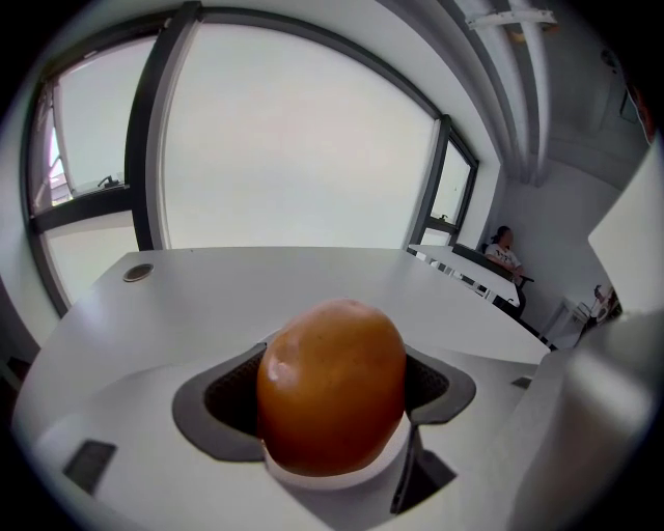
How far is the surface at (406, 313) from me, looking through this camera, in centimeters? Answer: 25.6
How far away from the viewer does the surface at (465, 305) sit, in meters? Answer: 0.314
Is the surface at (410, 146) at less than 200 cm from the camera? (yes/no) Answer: Yes.
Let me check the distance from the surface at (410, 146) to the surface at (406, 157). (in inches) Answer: 3.4
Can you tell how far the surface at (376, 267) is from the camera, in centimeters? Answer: 40.0
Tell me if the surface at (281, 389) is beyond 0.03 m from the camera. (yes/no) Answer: Yes.
